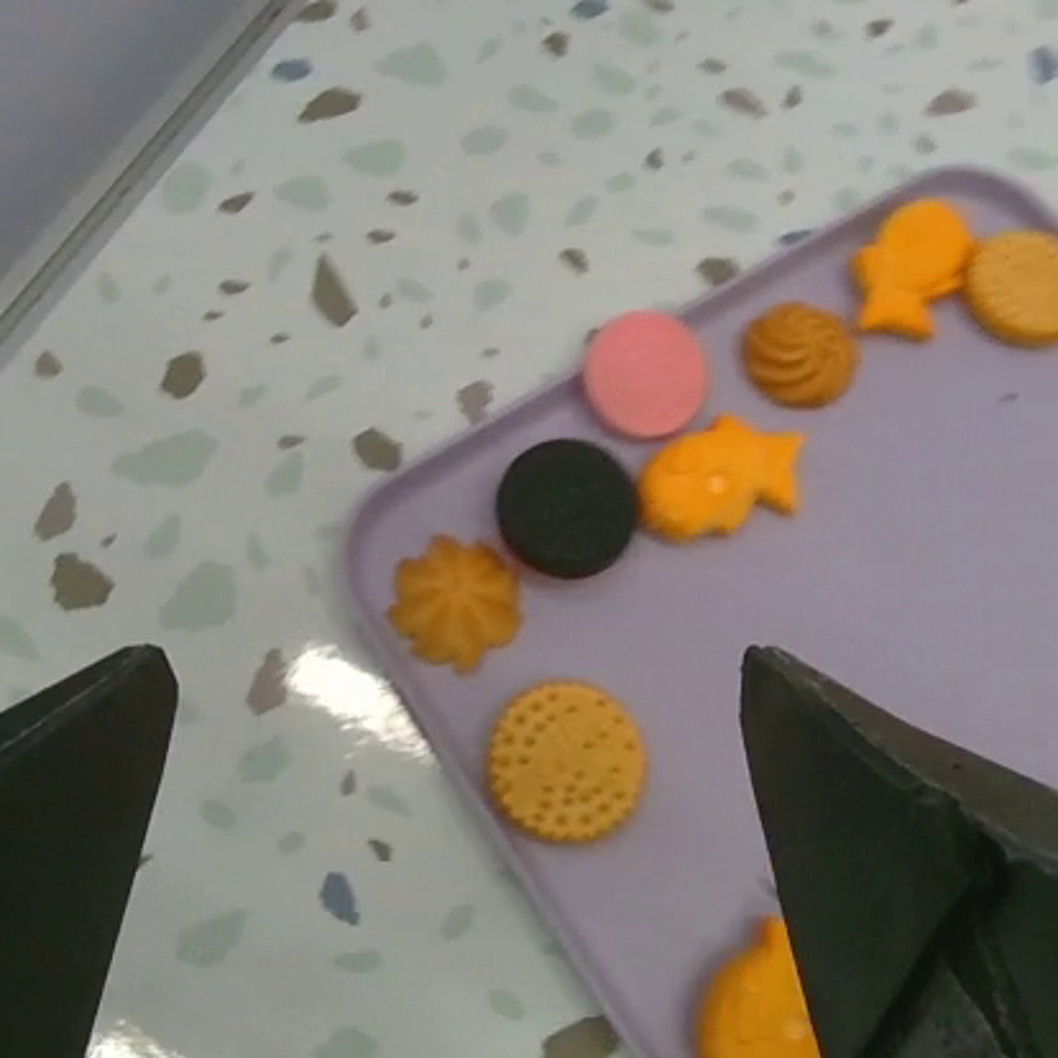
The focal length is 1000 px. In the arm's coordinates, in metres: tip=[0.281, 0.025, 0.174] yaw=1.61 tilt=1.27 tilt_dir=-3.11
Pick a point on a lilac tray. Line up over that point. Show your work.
Lilac tray: at (1043, 553)
Where the gripper would land: (461, 818)
Offset right in the image ~ 0.196 m
Offset up in the image ~ 0.086 m
Image right, in the arm's axes = (cos(yaw), sin(yaw)) = (cos(1.61), sin(1.61)) = (-0.039, 0.999)
Image up, in the arm's axes = (-sin(yaw), cos(yaw)) = (-0.999, -0.039)
Move = offset right * image right + offset up * image up = 0.196 * (-0.039, 0.999) + 0.086 * (-0.999, -0.039) = (-0.094, 0.192) m
Target = tip + move = (0.281, 0.025) + (-0.094, 0.192) = (0.187, 0.217) m
Length of the move = sqrt((-0.094)**2 + 0.192**2) = 0.214 m
Lined up to begin with (within 0.02 m)? 0.214 >= 0.02, so no
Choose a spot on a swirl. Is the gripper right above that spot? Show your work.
Swirl: at (801, 351)
Where the gripper would land: (461, 818)
Offset right in the image ~ 0.115 m
Offset up in the image ~ 0.155 m
Image right, in the arm's axes = (cos(yaw), sin(yaw)) = (cos(1.61), sin(1.61)) = (-0.039, 0.999)
Image up, in the arm's axes = (-sin(yaw), cos(yaw)) = (-0.999, -0.039)
Move = offset right * image right + offset up * image up = 0.115 * (-0.039, 0.999) + 0.155 * (-0.999, -0.039) = (-0.159, 0.109) m
Target = tip + move = (0.281, 0.025) + (-0.159, 0.109) = (0.122, 0.134) m
Length of the move = sqrt((-0.159)**2 + 0.109**2) = 0.193 m
Lined up (within 0.02 m)? 0.193 >= 0.02, so no
